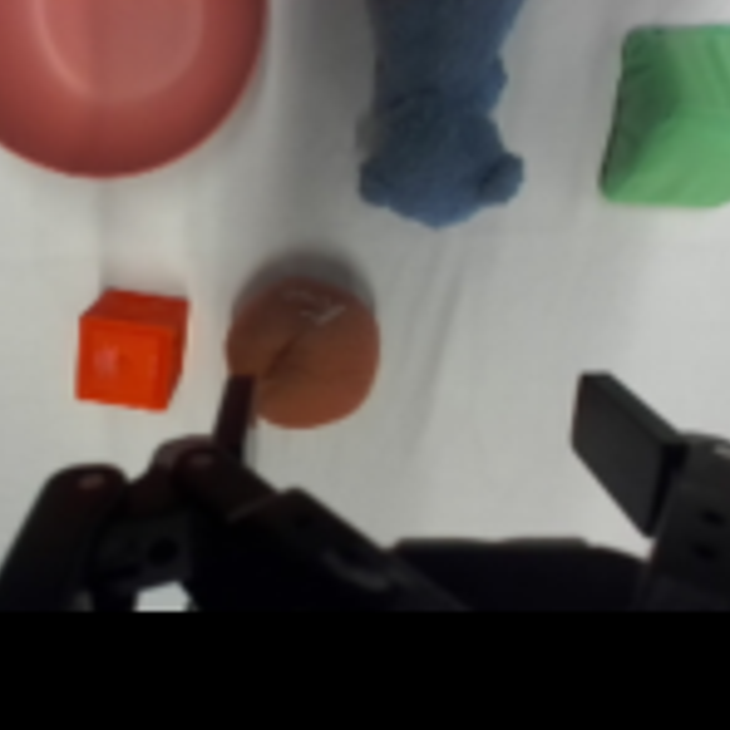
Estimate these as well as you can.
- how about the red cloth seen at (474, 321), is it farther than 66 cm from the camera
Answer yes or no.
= not in this picture
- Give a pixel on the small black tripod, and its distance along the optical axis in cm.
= not in frame
- Depth to the pink bowl seen at (91, 71), please. Report lengths in cm. Number only.
= 31.7
